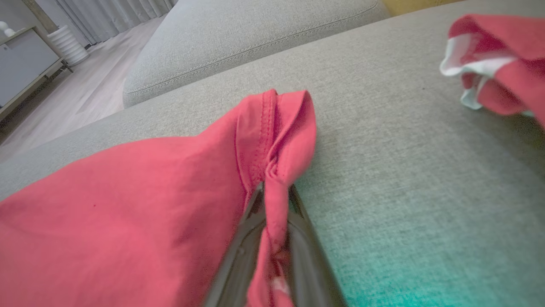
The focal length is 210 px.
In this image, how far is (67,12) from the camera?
2505 millimetres

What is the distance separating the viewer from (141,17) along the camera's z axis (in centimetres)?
272.4

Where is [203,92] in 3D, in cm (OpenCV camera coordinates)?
(-6.8, -7.6, 20.5)

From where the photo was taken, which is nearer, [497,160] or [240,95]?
[497,160]

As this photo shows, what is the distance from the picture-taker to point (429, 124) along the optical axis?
10.6 cm

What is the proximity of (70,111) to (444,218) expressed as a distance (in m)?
2.030

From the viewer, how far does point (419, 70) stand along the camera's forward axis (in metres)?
0.138

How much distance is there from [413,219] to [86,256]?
140 millimetres

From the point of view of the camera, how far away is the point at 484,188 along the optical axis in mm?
81

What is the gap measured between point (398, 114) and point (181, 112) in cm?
16.7

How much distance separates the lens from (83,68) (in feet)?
6.966

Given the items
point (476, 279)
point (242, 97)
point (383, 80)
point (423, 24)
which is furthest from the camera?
point (423, 24)

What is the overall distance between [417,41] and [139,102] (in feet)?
1.401

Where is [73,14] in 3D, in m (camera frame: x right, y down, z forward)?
(-2.595, -2.023, 2.545)

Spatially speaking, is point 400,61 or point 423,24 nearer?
point 400,61

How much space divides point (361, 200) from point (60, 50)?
324.5 cm

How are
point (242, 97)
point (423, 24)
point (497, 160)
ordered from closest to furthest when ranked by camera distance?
point (497, 160), point (242, 97), point (423, 24)

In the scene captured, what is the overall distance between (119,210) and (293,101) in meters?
0.100

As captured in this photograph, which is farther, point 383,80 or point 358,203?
point 383,80

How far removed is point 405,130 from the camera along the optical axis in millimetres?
107

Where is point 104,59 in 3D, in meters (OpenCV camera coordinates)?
(-1.707, -1.116, 2.052)

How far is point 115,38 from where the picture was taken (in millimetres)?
2668

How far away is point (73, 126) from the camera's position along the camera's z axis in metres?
1.214
